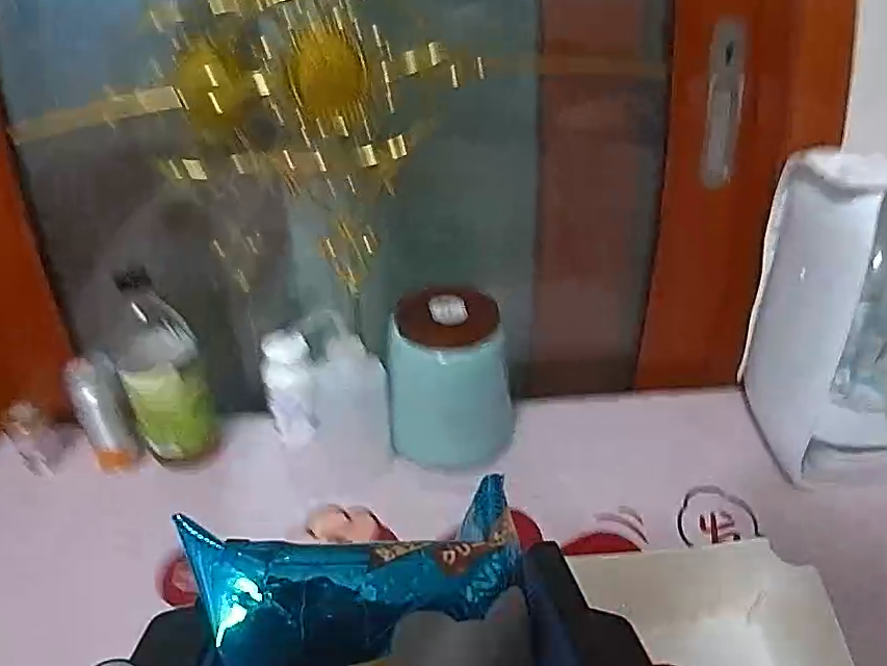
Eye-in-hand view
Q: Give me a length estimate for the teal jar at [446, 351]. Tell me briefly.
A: Around 15.8 centimetres, longest side.
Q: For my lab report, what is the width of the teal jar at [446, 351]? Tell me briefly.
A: 9.7 centimetres, roughly.
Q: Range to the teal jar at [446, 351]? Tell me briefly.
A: Approximately 49.8 centimetres.
